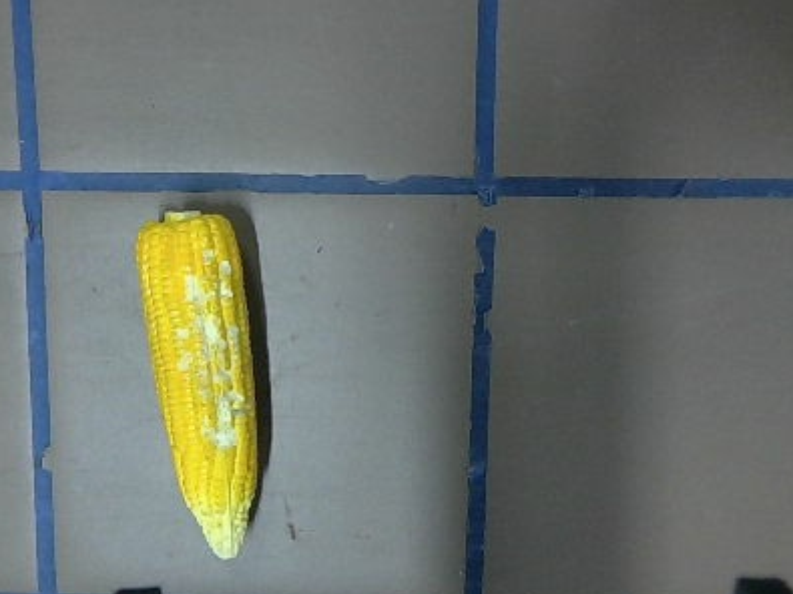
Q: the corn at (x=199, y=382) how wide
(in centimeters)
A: The corn at (x=199, y=382): about 4.9 cm.
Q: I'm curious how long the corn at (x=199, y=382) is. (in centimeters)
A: Around 19.0 cm long.
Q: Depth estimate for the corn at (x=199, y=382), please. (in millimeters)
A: Depth: 473 mm.
